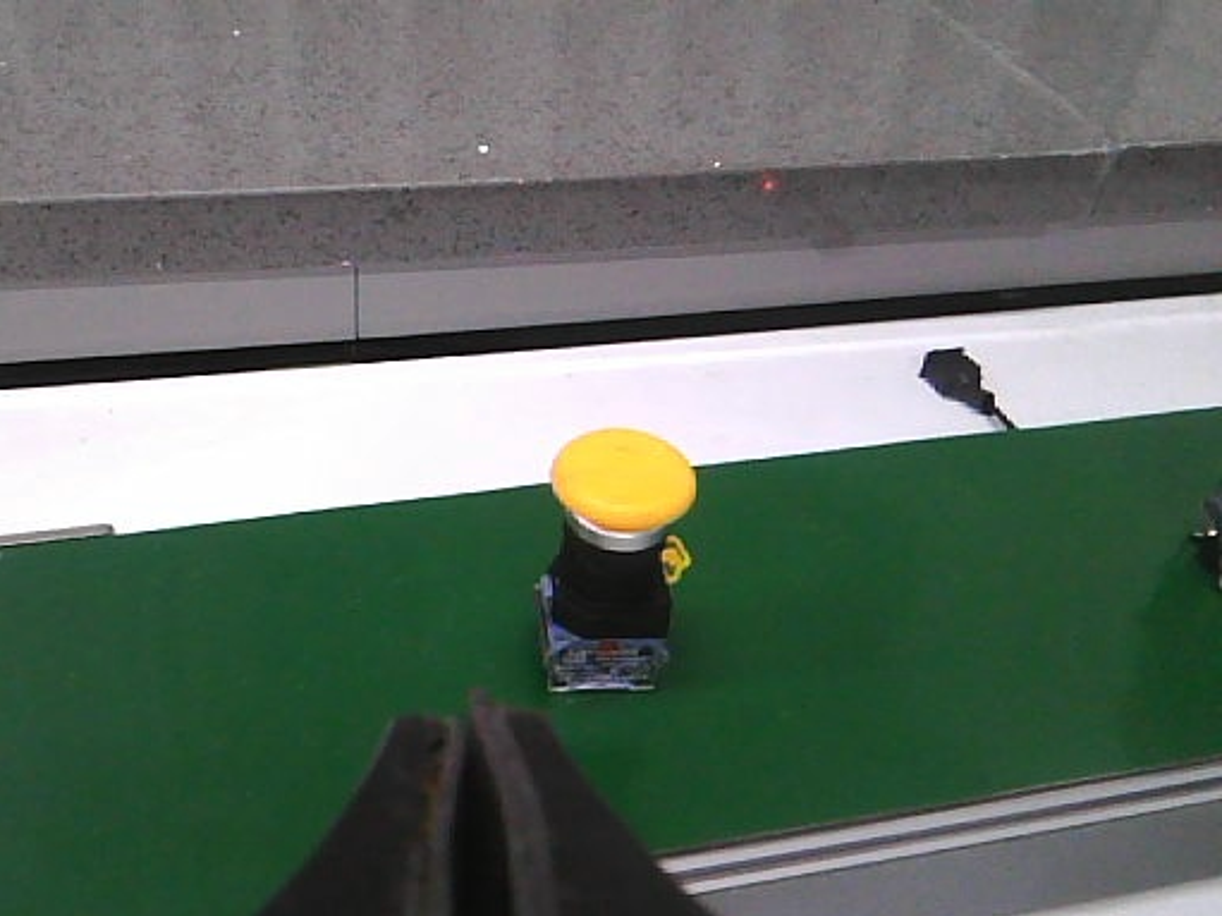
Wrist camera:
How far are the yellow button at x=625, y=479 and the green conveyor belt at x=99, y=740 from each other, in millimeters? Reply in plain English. Between the yellow button at x=625, y=479 and the green conveyor belt at x=99, y=740, the distance is 163 mm.
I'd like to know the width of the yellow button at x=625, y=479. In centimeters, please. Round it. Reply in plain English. The yellow button at x=625, y=479 is roughly 4 cm across.
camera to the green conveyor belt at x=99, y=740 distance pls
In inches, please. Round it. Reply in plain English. Seen from the camera, the green conveyor belt at x=99, y=740 lies at a depth of 13 in.
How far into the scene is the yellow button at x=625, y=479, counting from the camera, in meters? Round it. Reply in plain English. The yellow button at x=625, y=479 sits 0.30 m from the camera.
